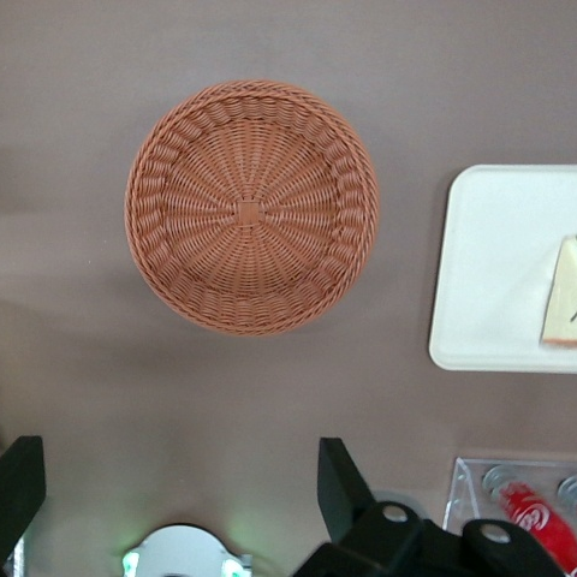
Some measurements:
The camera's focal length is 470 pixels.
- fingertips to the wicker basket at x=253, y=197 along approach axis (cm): 43
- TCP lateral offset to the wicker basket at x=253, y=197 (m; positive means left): -0.06
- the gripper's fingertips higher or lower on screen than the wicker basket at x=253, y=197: lower
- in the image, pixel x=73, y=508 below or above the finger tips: below
